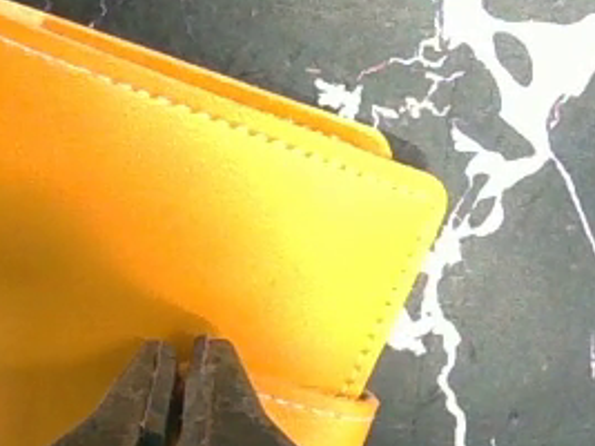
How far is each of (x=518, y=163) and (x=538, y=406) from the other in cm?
4.6

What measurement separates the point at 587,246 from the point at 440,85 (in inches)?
1.52

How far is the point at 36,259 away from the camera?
0.143 metres

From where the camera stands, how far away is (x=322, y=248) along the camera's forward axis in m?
0.149

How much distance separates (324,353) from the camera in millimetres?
154

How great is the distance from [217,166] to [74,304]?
0.030m

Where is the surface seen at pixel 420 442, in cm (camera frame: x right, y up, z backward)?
(2.2, -4.0, -17.5)

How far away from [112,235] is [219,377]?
3.3 centimetres

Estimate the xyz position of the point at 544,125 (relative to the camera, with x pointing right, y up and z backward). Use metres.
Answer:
(0.040, 0.016, -0.159)

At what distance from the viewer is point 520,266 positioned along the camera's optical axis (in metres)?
0.167

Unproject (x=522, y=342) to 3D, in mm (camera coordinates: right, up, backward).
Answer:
(39, -21, -171)

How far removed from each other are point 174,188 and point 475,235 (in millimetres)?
53

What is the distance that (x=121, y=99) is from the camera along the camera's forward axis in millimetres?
138

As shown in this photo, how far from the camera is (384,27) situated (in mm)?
152

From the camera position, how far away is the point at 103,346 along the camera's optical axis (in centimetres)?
14.7

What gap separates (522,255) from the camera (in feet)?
0.545

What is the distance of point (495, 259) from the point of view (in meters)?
0.166

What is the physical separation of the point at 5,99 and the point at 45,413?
0.049m
